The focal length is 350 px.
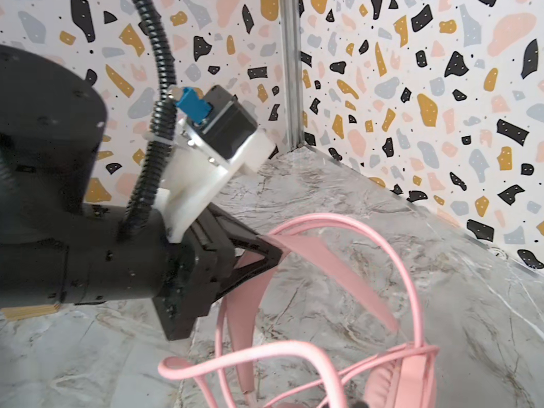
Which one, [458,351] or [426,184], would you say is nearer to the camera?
[458,351]

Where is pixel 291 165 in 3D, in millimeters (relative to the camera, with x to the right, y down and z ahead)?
(55, -86, 856)

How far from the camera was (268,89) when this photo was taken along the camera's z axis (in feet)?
2.863

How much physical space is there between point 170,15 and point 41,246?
0.602m

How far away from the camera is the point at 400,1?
23.46 inches

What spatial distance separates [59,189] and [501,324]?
548 millimetres

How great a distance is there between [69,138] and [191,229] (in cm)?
9.3

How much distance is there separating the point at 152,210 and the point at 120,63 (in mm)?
523

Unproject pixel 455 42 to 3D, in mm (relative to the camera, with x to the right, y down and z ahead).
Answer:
(304, -251, 539)

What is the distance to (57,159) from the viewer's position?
0.170 meters

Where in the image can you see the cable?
(232, 355)

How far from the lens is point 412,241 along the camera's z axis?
2.023 ft

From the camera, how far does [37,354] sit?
0.535 meters

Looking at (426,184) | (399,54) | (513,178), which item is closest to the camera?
(513,178)

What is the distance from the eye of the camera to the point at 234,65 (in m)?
0.805

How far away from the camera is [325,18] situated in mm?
747

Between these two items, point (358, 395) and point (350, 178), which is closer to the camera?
point (358, 395)

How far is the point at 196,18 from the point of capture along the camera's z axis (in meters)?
0.724
